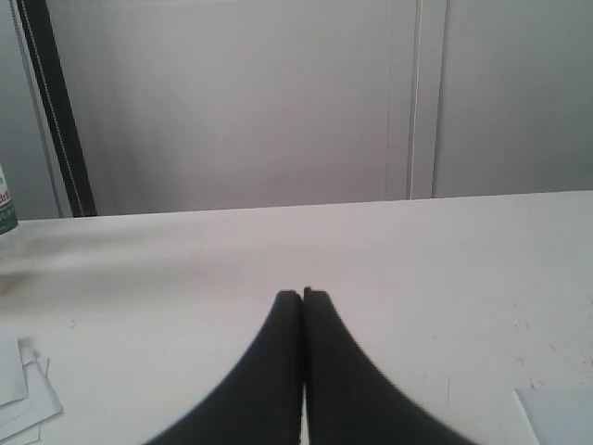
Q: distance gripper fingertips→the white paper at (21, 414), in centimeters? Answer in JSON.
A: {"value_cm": 36.2}
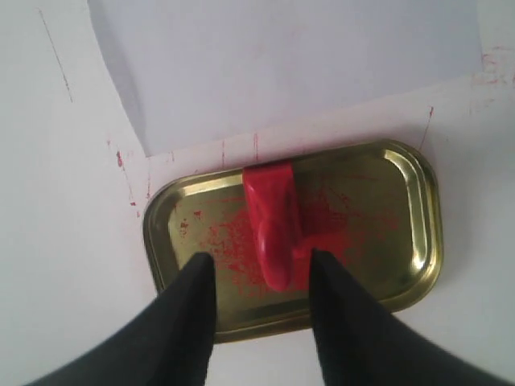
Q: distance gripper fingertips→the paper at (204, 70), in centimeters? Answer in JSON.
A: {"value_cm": 9.6}
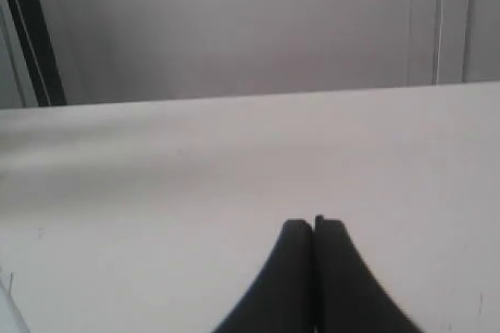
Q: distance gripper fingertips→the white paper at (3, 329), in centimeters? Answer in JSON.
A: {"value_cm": 35.5}
